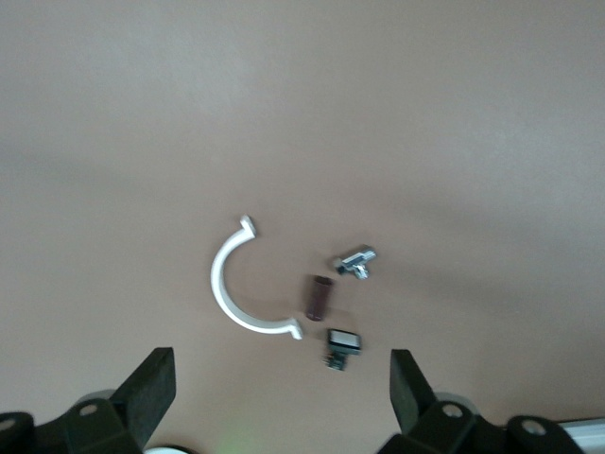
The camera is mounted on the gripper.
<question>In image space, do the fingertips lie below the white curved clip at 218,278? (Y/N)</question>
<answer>Y</answer>
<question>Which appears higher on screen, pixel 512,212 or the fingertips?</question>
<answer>pixel 512,212</answer>
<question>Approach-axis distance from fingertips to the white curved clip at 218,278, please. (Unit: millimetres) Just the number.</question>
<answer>368</answer>
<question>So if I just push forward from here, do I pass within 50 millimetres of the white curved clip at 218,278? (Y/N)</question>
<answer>N</answer>
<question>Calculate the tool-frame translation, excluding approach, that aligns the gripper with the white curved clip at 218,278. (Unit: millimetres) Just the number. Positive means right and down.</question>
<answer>-117, 39</answer>
